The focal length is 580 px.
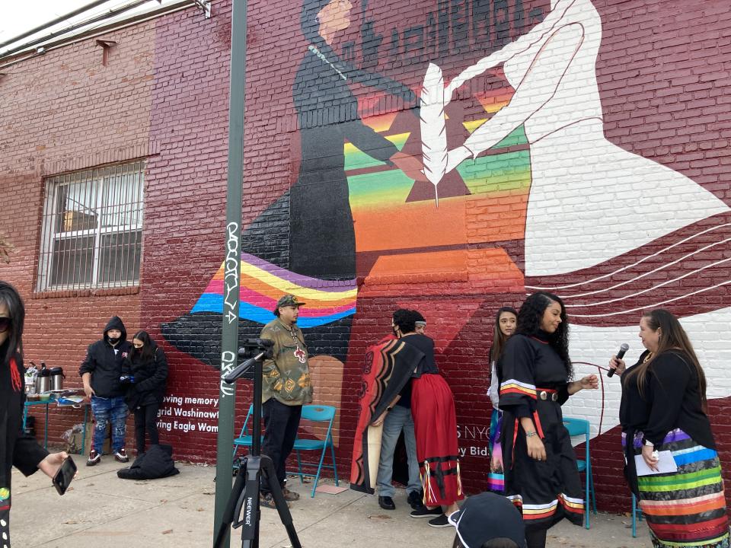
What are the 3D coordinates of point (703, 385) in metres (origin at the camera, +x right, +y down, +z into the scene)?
(1.99, 0.66, 3.41)

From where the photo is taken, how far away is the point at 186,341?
24.8ft

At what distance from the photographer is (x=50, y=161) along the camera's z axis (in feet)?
29.3

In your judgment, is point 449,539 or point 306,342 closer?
point 449,539

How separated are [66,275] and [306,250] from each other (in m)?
4.23

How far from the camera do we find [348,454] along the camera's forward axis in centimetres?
642

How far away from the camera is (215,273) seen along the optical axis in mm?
7535

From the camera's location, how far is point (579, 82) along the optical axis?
19.1 ft

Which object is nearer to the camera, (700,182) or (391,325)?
(700,182)

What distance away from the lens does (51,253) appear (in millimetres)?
8922

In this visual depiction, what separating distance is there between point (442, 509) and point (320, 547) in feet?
4.12

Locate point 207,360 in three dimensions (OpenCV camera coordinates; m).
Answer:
(-2.03, 1.11, 7.44)

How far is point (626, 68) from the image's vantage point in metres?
5.66

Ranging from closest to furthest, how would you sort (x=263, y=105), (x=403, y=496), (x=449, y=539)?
(x=449, y=539), (x=403, y=496), (x=263, y=105)

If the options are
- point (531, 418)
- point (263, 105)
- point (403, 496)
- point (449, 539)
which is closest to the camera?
point (531, 418)

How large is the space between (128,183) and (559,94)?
6015 mm

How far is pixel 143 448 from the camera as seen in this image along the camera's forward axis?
23.9 ft

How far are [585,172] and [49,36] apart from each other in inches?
329

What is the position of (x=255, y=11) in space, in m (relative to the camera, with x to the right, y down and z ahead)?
(-1.47, -3.50, 7.73)

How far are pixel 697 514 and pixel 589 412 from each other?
2.18m

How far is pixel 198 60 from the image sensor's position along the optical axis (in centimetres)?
806

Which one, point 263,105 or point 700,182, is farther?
point 263,105

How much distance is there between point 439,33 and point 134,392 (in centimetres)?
563
